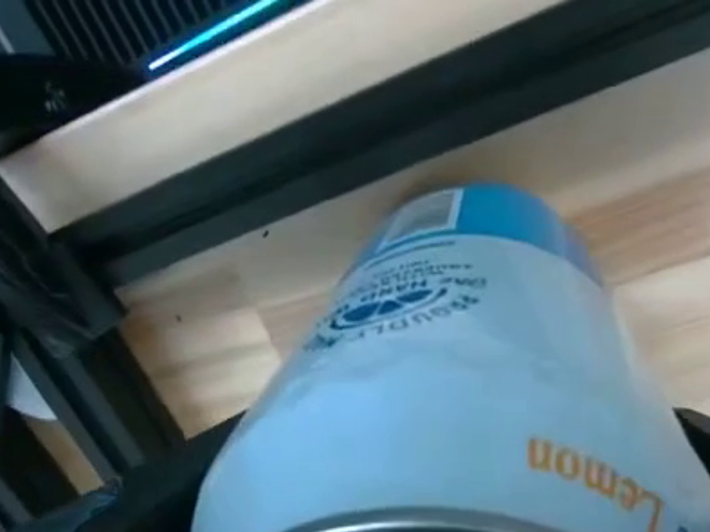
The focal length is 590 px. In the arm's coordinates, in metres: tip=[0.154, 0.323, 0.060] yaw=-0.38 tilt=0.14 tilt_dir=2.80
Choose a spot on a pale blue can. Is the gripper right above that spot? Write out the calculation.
Pale blue can: pixel (451, 449)
Going straight down, the gripper lands at: (485, 319)
Offset right in the image ≈ 0.000 m
Offset up in the image ≈ 0.027 m, ignoring height (the point only appears below the landing spot because of the viewpoint)
Image right, in the arm's axes = (cos(yaw), sin(yaw)) = (cos(-0.38), sin(-0.38)) = (0.929, -0.371)
Image up, in the arm's axes = (-sin(yaw), cos(yaw)) = (0.371, 0.929)
Move = offset right · image right + offset up · image up = 0.000 · (0.929, -0.371) + 0.027 · (0.371, 0.929) = (0.010, 0.025) m
Goal = tip + move = (0.154, 0.323) + (0.010, 0.025) = (0.164, 0.348) m
Length of the move = √(0.010² + 0.025²) = 0.027 m
Lined up (within 0.02 m)? 0.027 ≥ 0.02, so no
